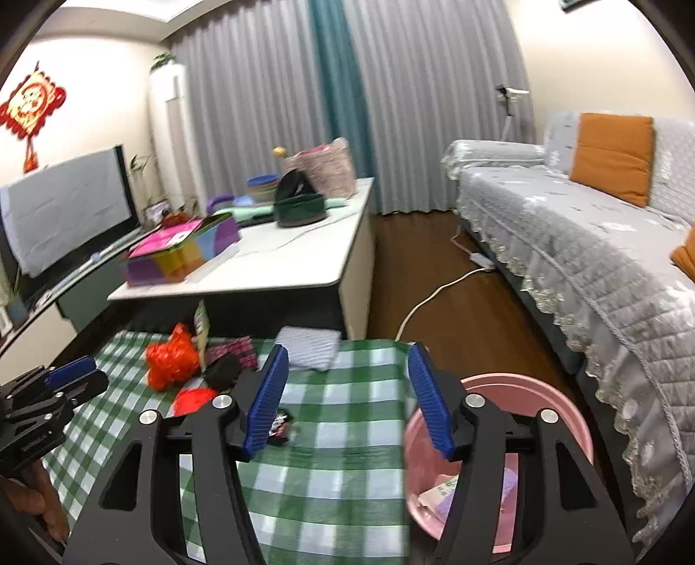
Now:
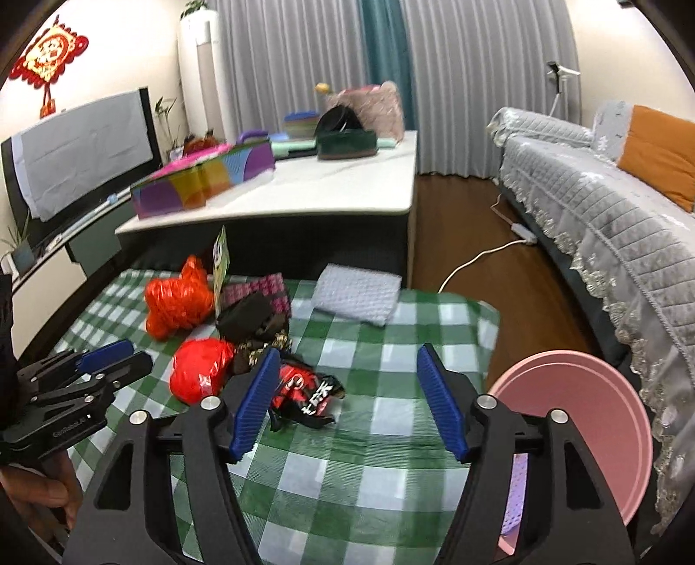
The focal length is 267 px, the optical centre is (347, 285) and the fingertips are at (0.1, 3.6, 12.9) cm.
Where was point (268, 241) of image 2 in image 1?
[237, 309]
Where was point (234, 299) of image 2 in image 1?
[215, 357]
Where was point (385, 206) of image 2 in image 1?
[320, 279]
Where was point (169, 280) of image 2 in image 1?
[163, 343]
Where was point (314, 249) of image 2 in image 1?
[273, 311]
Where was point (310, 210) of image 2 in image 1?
[265, 285]
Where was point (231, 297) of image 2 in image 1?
[213, 356]
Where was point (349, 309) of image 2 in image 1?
[299, 360]
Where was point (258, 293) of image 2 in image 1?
[232, 352]
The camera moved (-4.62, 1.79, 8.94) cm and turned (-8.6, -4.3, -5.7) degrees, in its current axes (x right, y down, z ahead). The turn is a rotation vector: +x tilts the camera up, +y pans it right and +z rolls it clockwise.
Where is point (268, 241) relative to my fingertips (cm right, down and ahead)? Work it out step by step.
In image 1: (237, 309)
Lens distortion: too large to triangulate
Estimated depth ≈ 32.0 cm
Right of the camera ≈ -9.9 cm
Down from the camera ≈ -5.5 cm
Offset = (right, down, depth) − fingertips = (-9.9, -5.5, 32.0) − (0.1, 3.6, 12.9) = (-10.0, -9.1, 19.1) cm
Would the fingertips close on that exact spot? no
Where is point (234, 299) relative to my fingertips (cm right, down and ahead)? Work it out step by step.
In image 1: (215, 357)
Lens distortion: too large to triangulate
Estimated depth ≈ 28.9 cm
Right of the camera ≈ -13.0 cm
Down from the camera ≈ 1.6 cm
Offset = (right, down, depth) − fingertips = (-13.0, 1.6, 28.9) − (0.1, 3.6, 12.9) = (-13.1, -2.0, 16.0) cm
Would the fingertips close on that exact spot? no
